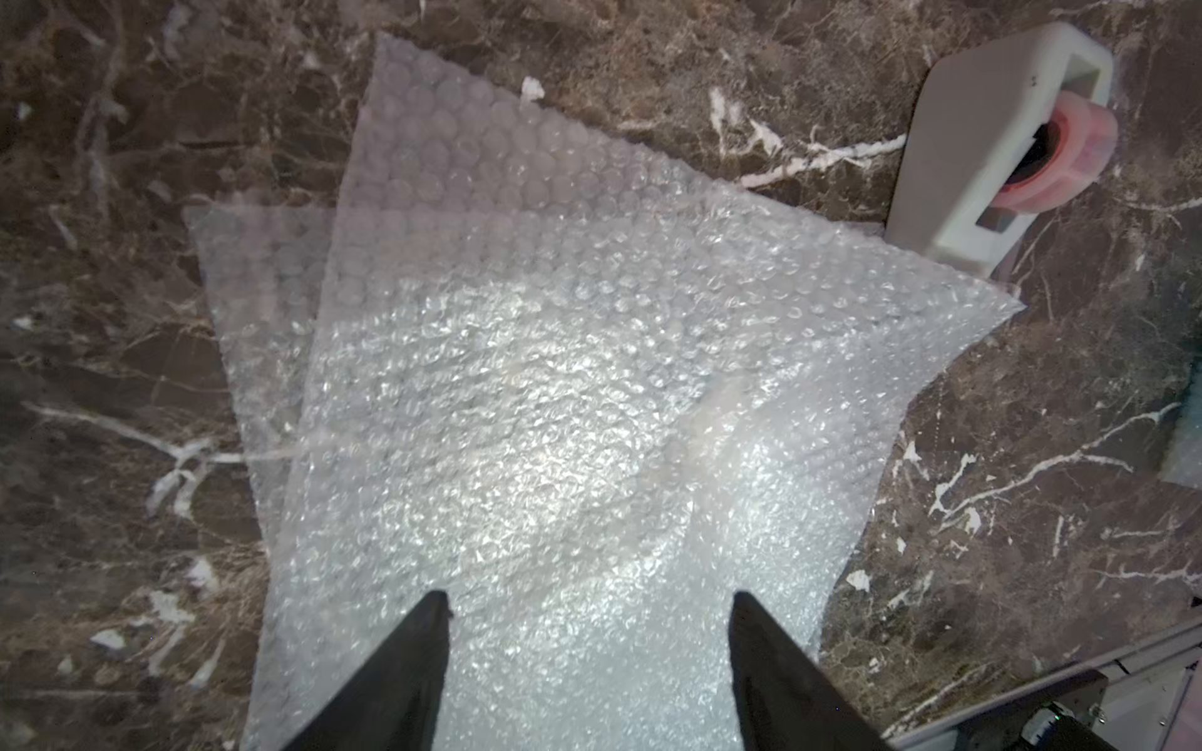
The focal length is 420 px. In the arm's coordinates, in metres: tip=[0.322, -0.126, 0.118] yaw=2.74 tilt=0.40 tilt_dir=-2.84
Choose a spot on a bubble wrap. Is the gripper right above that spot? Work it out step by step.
Bubble wrap: pixel (554, 390)
Going straight down, the gripper lands at: (518, 443)
Gap right in the image ≈ 0.017 m
Gap up in the image ≈ 0.022 m
Image right, in the arm's axes = (cos(yaw), sin(yaw)) = (cos(2.74), sin(2.74)) = (-0.920, 0.391)
Image up, in the arm's axes = (-sin(yaw), cos(yaw)) = (-0.391, -0.920)
Move = gap right × image right + gap up × image up = 0.017 × (-0.920, 0.391) + 0.022 × (-0.391, -0.920) = (-0.024, -0.014) m
Goal = tip + move = (0.322, -0.126) + (-0.024, -0.014) = (0.298, -0.140) m
Distance to move = √((-0.024)² + (-0.014)²) = 0.028 m
Lined up (within 0.02 m)? 0.028 ≥ 0.02, so no
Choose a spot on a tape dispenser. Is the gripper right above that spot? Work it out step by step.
Tape dispenser: pixel (995, 150)
Going straight down, the gripper lands at: (518, 443)
Gap right in the image ≈ 0.212 m
Gap up in the image ≈ 0.120 m
Image right, in the arm's axes = (cos(yaw), sin(yaw)) = (cos(2.74), sin(2.74)) = (-0.920, 0.391)
Image up, in the arm's axes = (-sin(yaw), cos(yaw)) = (-0.391, -0.920)
Move = gap right × image right + gap up × image up = 0.212 × (-0.920, 0.391) + 0.120 × (-0.391, -0.920) = (-0.242, -0.028) m
Goal = tip + move = (0.322, -0.126) + (-0.242, -0.028) = (0.080, -0.154) m
Distance to move = √((-0.242)² + (-0.028)²) = 0.244 m
Lined up (within 0.02 m)? 0.244 ≥ 0.02, so no
